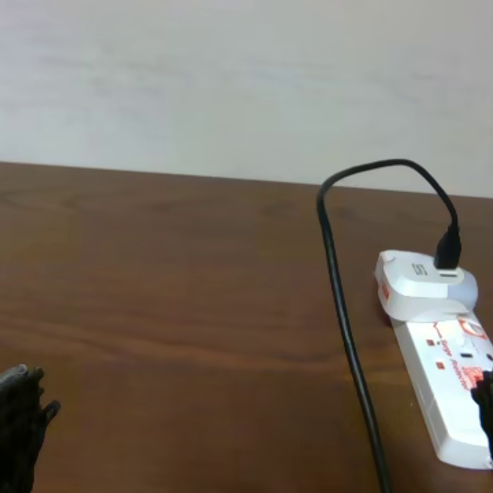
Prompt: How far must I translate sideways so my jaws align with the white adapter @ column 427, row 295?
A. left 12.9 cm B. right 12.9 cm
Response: B

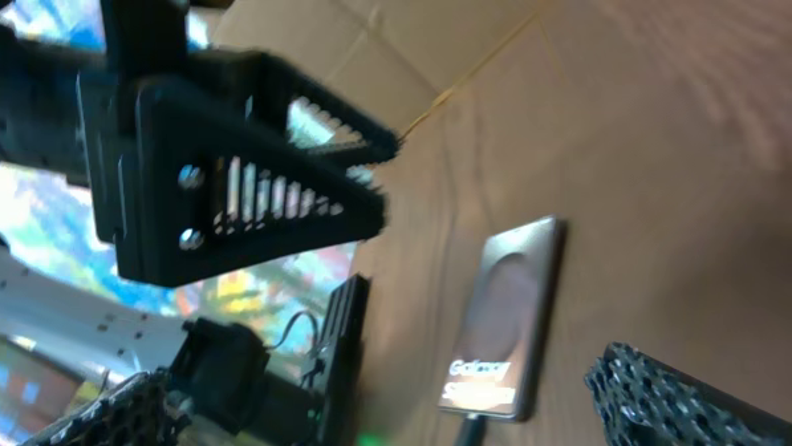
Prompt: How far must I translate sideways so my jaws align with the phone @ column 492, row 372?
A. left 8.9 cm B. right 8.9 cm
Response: B

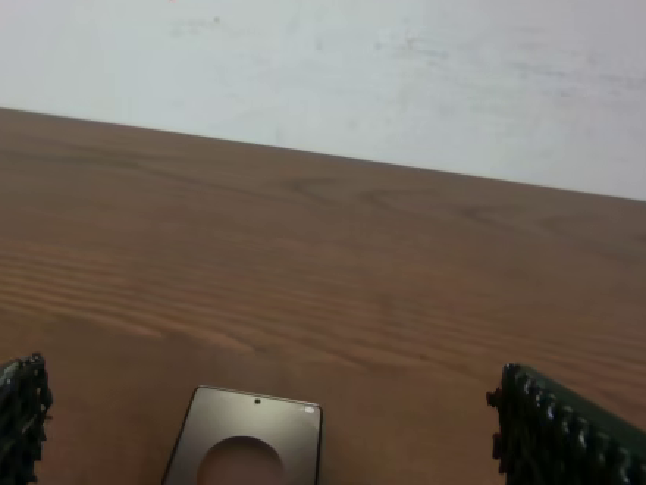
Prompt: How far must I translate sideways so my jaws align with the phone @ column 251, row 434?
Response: left 1.6 cm

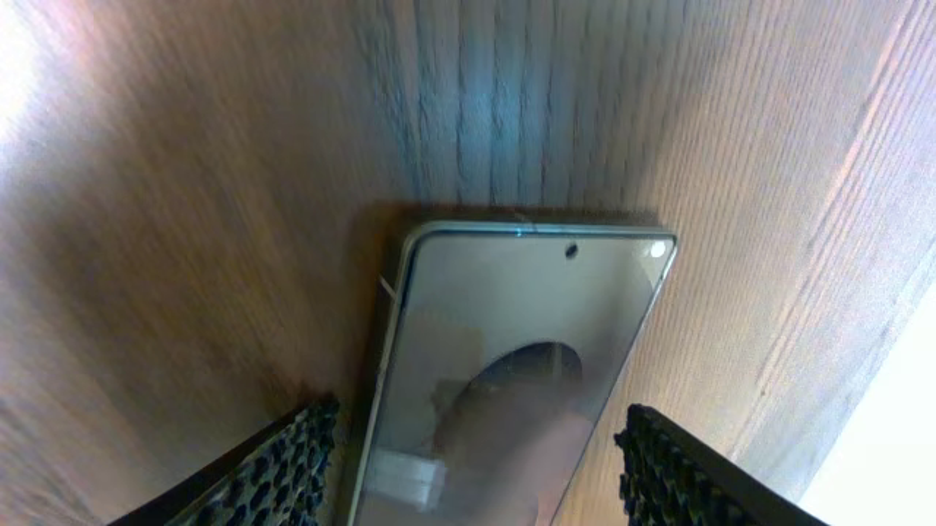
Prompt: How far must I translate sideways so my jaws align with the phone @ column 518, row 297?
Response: right 1.1 cm

